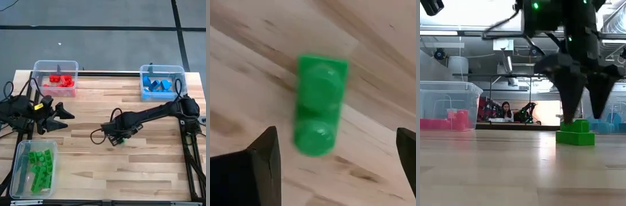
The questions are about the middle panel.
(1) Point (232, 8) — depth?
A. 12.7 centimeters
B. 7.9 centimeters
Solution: A. 12.7 centimeters
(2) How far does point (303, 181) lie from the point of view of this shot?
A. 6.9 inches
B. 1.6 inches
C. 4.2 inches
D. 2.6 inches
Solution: A. 6.9 inches
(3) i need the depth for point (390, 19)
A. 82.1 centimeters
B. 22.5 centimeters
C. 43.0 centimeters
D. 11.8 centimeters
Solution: D. 11.8 centimeters
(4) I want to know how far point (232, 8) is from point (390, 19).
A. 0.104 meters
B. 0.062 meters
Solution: A. 0.104 meters
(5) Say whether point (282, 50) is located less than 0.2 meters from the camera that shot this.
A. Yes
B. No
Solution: A. Yes
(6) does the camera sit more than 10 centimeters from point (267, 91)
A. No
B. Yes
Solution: B. Yes
